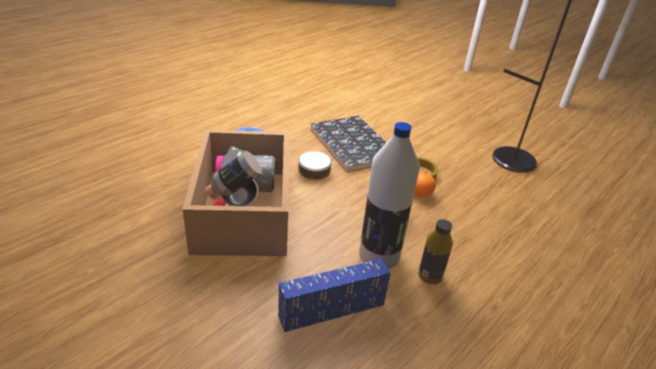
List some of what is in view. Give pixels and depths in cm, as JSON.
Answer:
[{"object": "can", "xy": [314, 165], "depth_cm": 124.3}, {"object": "box", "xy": [332, 294], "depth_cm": 86.4}, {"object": "bottle", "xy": [233, 176], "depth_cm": 99.2}]

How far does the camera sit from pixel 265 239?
3.273ft

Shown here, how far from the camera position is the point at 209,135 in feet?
3.822

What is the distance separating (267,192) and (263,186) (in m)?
0.031

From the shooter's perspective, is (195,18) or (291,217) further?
(195,18)

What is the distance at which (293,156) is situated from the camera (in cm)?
133.5

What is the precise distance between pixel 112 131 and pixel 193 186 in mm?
513

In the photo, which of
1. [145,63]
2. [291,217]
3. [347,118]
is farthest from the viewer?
[145,63]

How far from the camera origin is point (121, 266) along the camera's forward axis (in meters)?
0.974

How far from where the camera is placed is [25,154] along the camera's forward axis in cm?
125.0

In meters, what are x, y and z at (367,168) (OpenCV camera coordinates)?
(0.103, -0.043, 1.313)

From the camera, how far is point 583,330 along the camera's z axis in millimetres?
928

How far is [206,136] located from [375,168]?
45.7cm

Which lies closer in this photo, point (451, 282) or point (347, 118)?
point (451, 282)

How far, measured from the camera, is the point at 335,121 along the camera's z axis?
1.470m

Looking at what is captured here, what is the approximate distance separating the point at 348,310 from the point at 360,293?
0.043m

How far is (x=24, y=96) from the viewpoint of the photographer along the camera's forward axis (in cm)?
149.2

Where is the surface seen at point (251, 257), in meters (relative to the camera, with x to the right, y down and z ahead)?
(-0.157, 0.149, 1.019)
